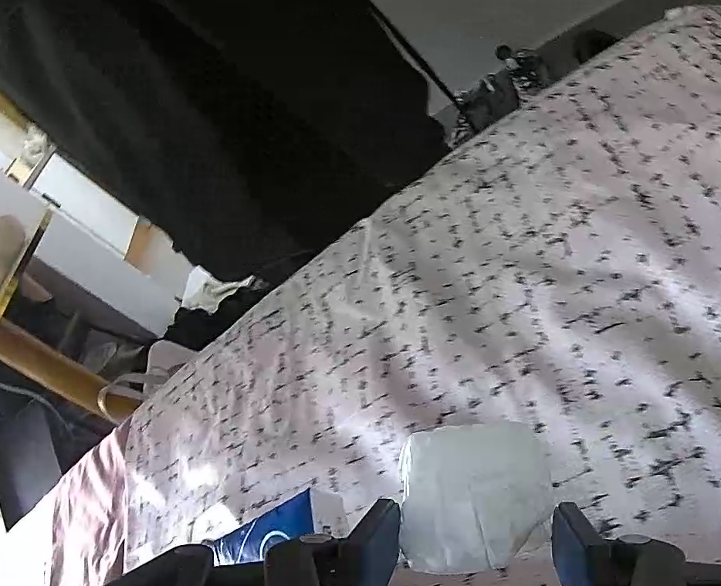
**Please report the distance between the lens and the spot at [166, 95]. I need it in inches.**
About 29.1 in.

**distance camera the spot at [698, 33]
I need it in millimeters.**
Close to 415 mm.

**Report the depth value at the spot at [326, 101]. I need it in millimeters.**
808 mm from the camera.

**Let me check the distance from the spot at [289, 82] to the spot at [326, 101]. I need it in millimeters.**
About 64 mm apart.

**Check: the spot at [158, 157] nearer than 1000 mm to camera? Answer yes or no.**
Yes

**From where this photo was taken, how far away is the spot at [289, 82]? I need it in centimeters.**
Approximately 77.5 cm.

